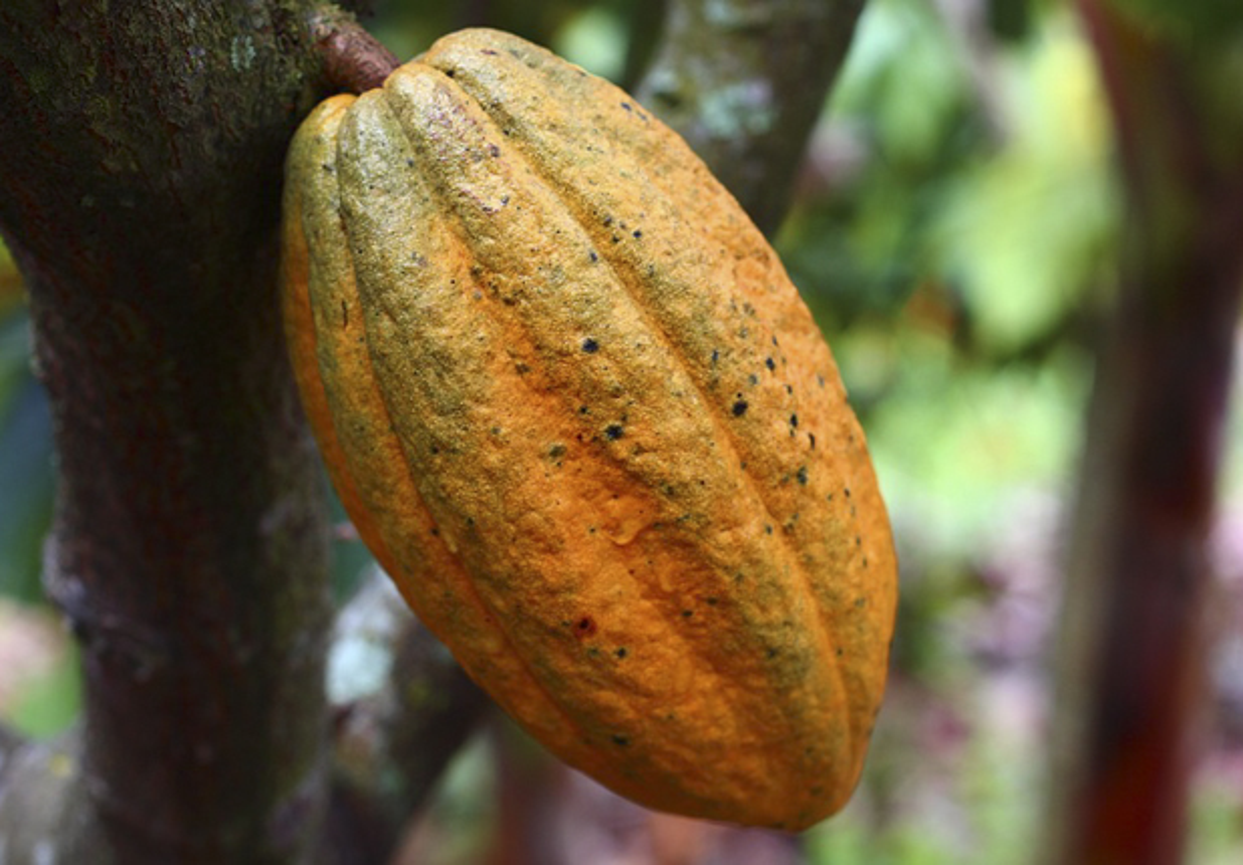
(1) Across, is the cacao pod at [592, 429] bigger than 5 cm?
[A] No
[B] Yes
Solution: B
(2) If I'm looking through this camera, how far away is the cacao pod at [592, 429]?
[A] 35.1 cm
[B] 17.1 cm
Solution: A
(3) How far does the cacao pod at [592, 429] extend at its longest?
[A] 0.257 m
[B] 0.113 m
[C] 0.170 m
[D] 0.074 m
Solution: C
